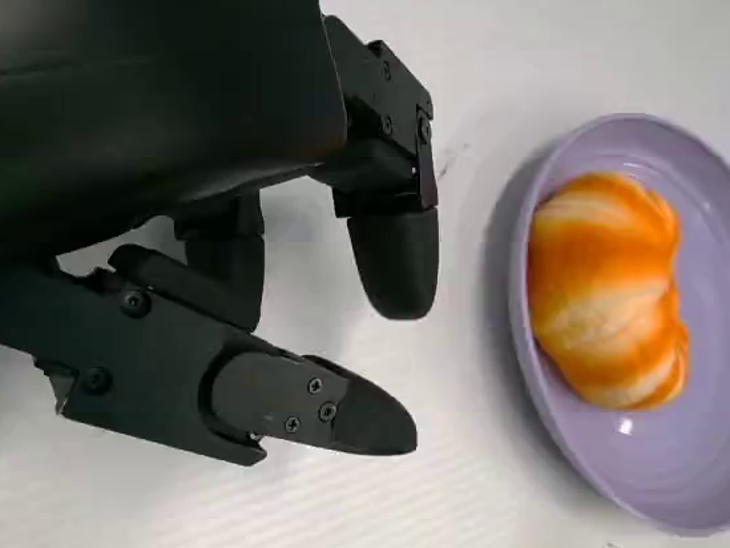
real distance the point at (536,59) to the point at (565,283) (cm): 13.4
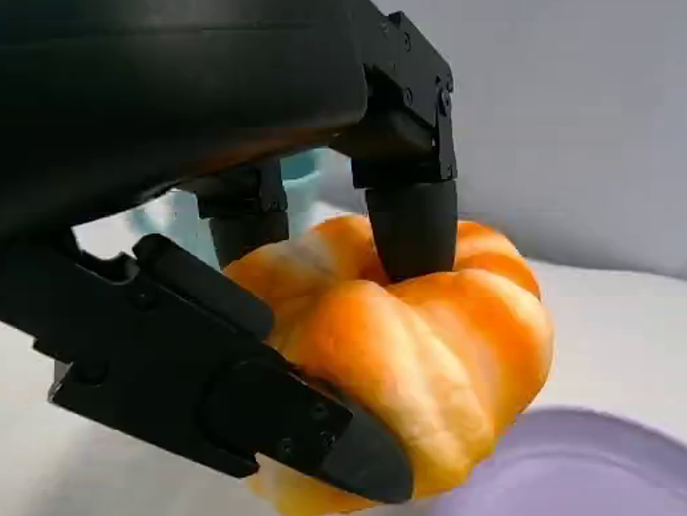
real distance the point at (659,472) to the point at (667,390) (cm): 9.4
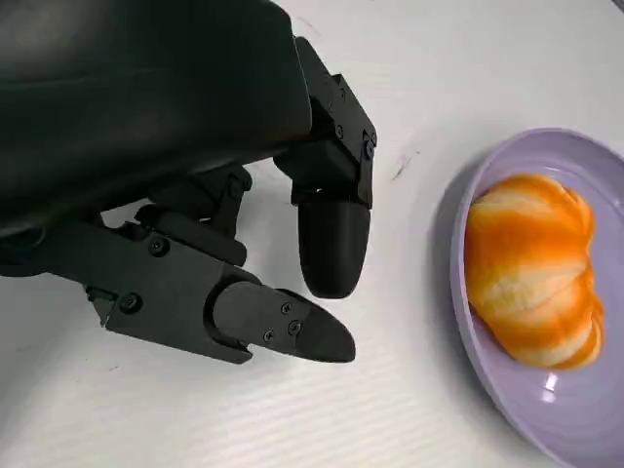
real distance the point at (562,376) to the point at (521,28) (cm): 24.6
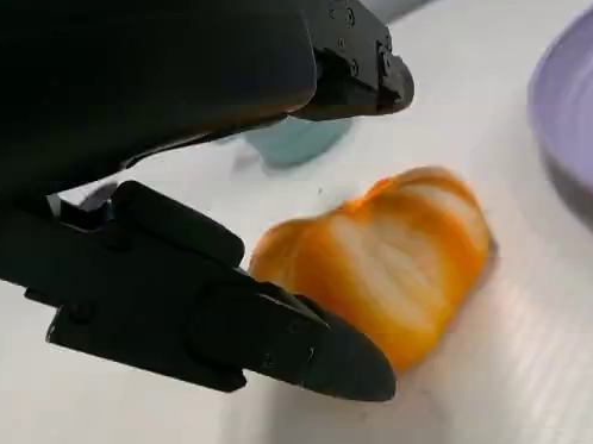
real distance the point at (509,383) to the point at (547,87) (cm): 12.4
